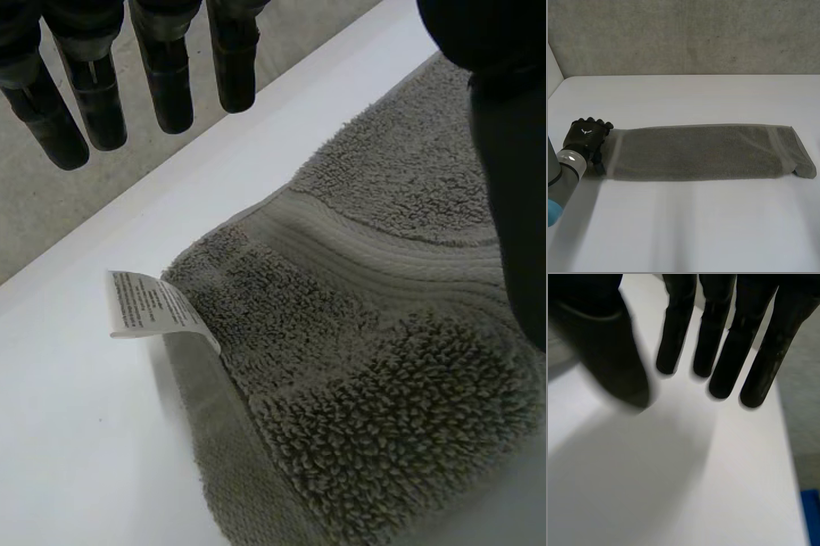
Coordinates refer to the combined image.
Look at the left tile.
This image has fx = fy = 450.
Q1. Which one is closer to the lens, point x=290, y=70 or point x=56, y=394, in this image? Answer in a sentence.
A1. That's point x=56, y=394.

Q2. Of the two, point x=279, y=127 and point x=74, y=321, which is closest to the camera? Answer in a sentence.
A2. Point x=74, y=321 is nearer.

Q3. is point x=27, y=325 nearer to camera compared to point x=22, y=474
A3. No

